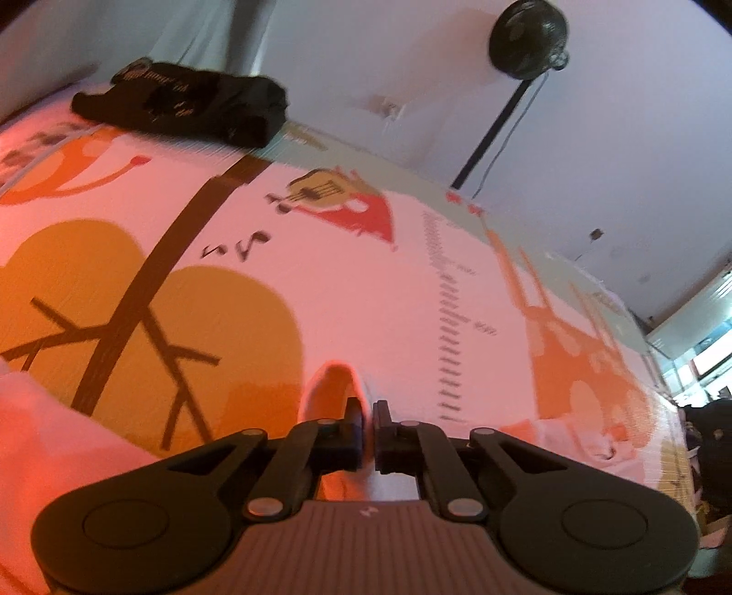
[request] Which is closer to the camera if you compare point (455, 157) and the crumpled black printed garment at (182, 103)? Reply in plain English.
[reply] Looking at point (455, 157) and the crumpled black printed garment at (182, 103), what sits nearer the lens is the crumpled black printed garment at (182, 103).
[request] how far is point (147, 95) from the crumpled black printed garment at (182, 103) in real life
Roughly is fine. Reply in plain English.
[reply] Going straight from the crumpled black printed garment at (182, 103) to point (147, 95) covers 54mm.
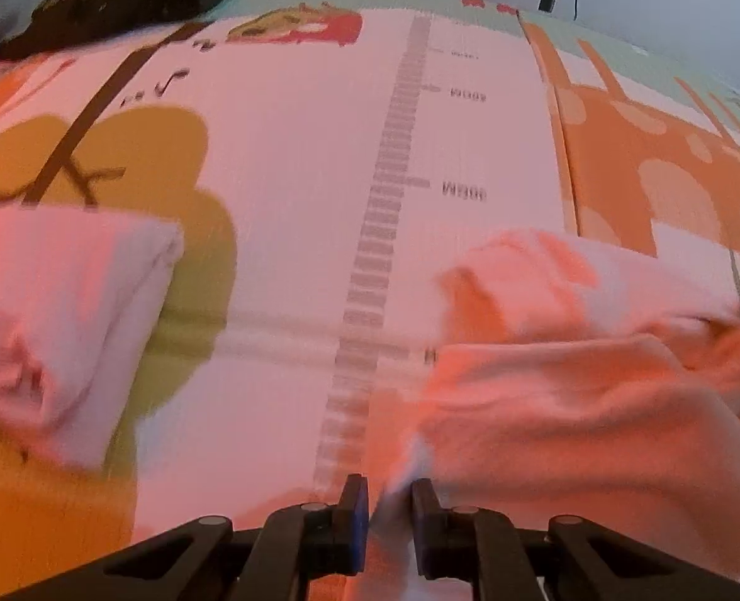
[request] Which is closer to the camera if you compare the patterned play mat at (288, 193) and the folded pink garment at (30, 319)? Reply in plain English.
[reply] Looking at the patterned play mat at (288, 193) and the folded pink garment at (30, 319), what sits nearer the lens is the folded pink garment.
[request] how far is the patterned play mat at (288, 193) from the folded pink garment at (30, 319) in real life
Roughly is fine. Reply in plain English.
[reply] Going straight from the folded pink garment at (30, 319) to the patterned play mat at (288, 193) covers 161mm.
